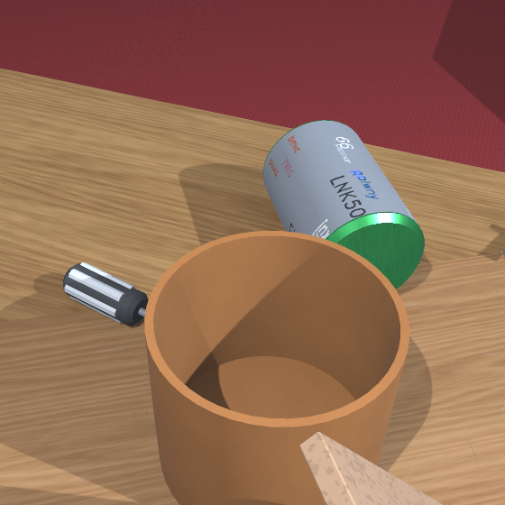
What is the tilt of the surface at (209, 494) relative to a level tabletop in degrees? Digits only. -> 90
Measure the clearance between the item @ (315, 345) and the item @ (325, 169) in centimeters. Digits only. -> 3.8
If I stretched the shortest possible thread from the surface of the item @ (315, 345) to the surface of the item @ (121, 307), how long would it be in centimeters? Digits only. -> 0.9
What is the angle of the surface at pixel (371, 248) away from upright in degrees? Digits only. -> 0
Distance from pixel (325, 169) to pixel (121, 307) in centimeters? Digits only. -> 15.0
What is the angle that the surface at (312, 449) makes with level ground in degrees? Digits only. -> 38
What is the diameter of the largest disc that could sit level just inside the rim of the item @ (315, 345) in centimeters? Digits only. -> 10.8
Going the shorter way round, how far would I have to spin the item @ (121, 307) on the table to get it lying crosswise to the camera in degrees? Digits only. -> 31
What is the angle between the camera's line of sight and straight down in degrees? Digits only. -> 48
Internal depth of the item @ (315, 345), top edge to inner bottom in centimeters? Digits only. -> 9.1
